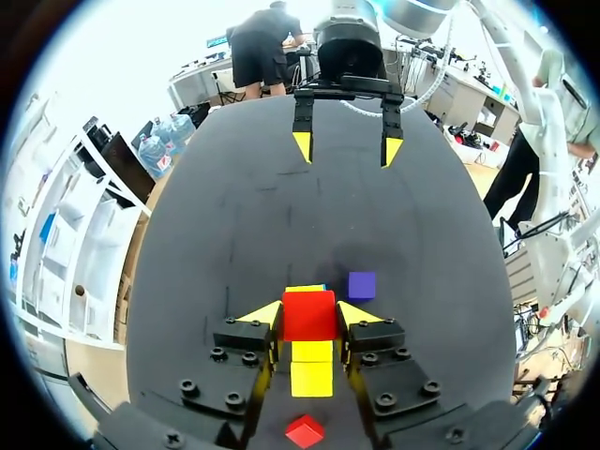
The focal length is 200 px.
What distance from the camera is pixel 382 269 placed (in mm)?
244

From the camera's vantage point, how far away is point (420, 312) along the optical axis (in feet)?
0.69

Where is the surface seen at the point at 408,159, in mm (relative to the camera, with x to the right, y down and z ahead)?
(199, -139, 343)

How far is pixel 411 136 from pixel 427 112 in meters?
1.63

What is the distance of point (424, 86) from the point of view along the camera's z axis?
168.8cm

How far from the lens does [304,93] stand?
0.20 m

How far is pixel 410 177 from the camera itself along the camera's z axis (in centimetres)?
31.9

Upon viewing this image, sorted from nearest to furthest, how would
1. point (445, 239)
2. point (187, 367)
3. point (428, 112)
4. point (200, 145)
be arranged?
point (187, 367)
point (445, 239)
point (200, 145)
point (428, 112)

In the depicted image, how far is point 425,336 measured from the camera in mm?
194

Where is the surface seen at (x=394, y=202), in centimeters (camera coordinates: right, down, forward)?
(13.6, -4.2, 29.4)

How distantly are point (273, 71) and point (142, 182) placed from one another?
148.8 cm

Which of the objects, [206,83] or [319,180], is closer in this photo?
[319,180]

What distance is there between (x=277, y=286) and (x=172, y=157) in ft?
6.76

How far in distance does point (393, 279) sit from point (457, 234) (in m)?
0.15

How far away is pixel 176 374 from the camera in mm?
176

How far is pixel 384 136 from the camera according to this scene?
19.9 cm

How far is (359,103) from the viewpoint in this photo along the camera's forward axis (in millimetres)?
463

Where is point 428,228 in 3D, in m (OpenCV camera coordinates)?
(0.187, -0.001, 0.268)

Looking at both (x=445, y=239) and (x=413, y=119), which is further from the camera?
(x=413, y=119)

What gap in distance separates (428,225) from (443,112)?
182.5 centimetres

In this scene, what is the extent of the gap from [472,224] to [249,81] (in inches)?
67.44

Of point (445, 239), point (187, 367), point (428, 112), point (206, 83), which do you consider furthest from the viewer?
point (206, 83)

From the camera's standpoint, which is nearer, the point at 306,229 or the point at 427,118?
the point at 306,229
